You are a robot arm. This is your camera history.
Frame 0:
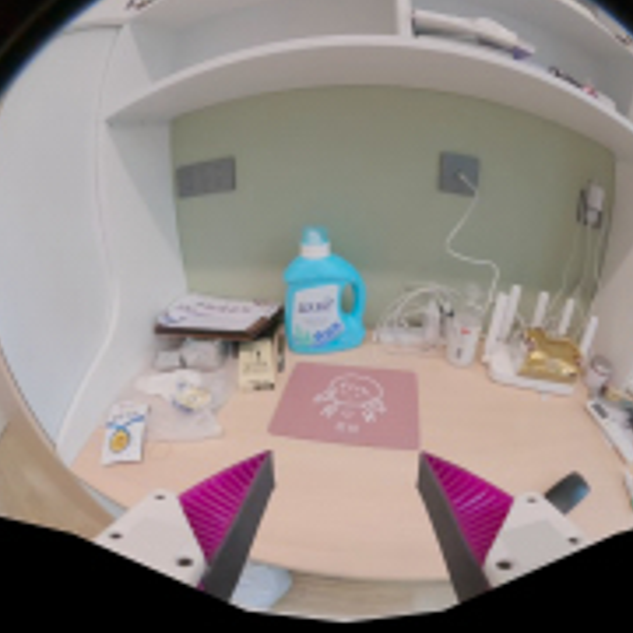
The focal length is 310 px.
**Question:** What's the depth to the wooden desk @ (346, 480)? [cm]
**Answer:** I'd estimate 41.1 centimeters.

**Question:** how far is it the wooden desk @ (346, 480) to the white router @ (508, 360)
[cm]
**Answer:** Roughly 44.8 centimeters.

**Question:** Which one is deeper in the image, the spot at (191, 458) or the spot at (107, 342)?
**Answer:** The more distant is the spot at (107, 342).

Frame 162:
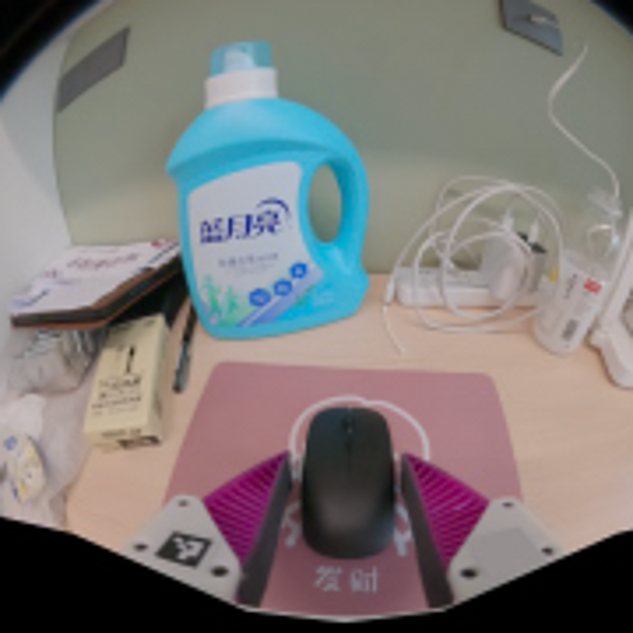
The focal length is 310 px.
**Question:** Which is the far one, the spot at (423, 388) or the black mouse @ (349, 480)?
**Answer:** Probably the spot at (423, 388).

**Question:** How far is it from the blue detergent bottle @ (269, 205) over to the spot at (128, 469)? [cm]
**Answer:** That's roughly 24.2 centimeters.

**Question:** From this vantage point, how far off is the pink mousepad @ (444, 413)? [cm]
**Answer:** Estimated at 22.4 centimeters.

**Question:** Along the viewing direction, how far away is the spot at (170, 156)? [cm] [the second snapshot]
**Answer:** It's about 20.6 centimeters away.

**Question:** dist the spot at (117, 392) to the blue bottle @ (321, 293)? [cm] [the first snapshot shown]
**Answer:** I'd say 51.4 centimeters.

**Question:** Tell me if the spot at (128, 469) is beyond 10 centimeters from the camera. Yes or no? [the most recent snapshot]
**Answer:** yes

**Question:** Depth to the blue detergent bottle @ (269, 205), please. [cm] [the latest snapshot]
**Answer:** It's about 22.8 centimeters away.

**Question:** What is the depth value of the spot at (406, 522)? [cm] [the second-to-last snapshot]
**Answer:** Maybe 33.6 centimeters.

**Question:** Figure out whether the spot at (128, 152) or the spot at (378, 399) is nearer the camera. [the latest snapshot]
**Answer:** The nearer one is the spot at (378, 399).

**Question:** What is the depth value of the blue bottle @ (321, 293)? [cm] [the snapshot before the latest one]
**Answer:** About 63.6 centimeters.

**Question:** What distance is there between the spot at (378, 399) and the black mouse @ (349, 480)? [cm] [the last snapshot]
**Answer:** It comes to 10.3 centimeters.

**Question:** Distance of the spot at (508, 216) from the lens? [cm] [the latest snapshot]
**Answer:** Estimated at 27.8 centimeters.

